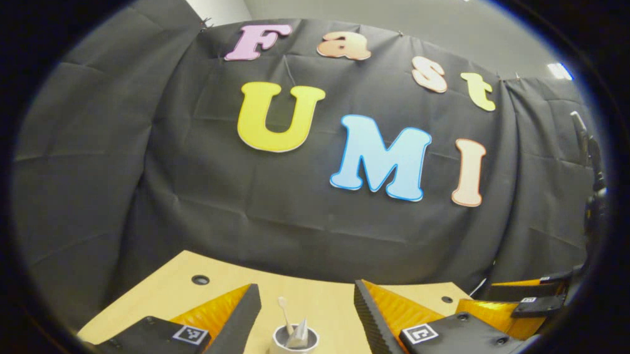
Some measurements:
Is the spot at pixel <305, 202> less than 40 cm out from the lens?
No
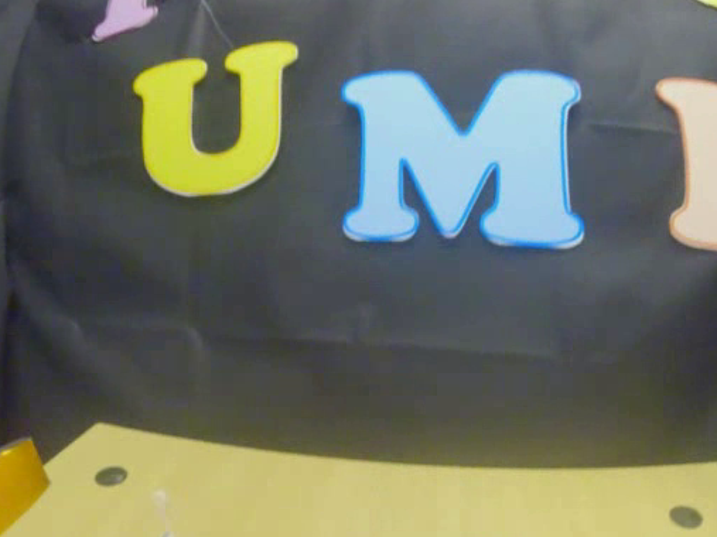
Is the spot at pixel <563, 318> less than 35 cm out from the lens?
No
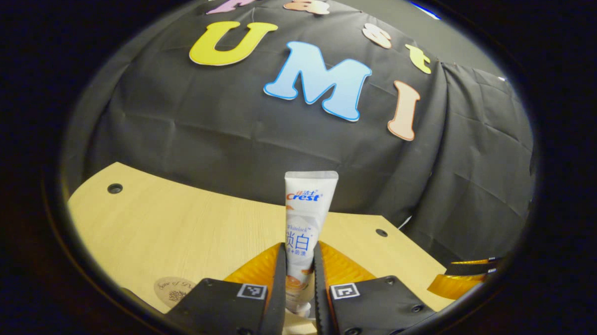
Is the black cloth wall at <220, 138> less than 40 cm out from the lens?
No
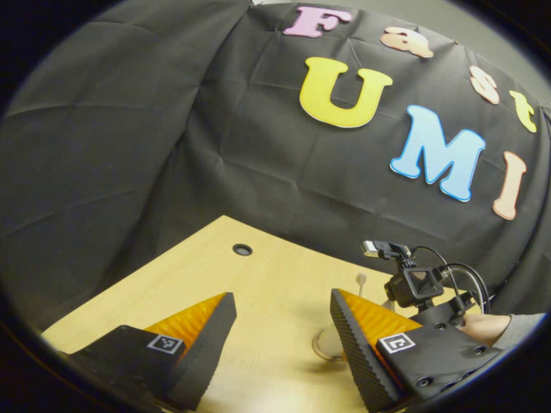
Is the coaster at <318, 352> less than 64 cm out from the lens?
Yes
